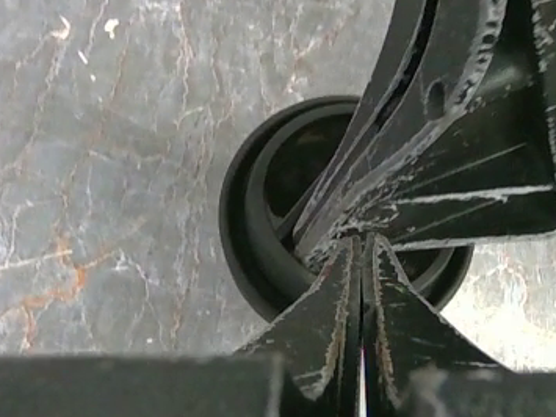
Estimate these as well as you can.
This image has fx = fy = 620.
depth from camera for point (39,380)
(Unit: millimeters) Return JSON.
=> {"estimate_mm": 36}
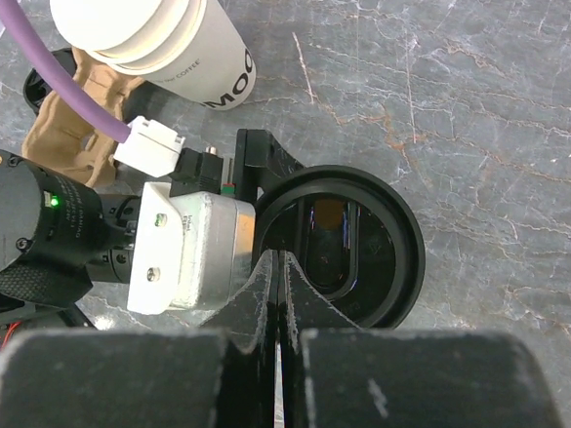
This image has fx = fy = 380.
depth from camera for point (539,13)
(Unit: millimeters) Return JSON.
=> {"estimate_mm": 268}
